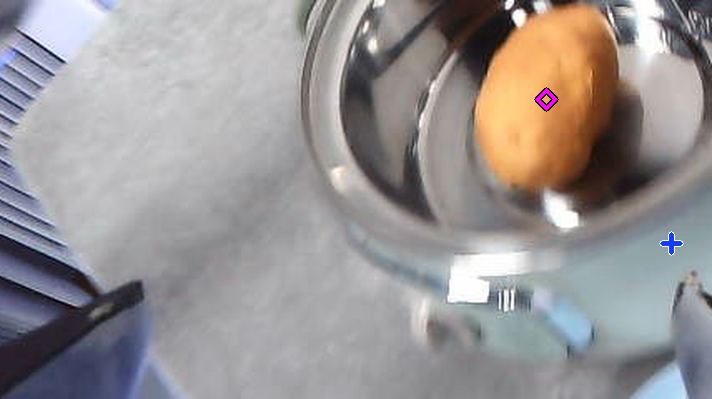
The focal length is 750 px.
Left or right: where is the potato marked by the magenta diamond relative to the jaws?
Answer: Right
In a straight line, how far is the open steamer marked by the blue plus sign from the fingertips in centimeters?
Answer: 16.6 cm
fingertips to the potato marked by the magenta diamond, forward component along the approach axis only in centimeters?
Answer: 21.1 cm
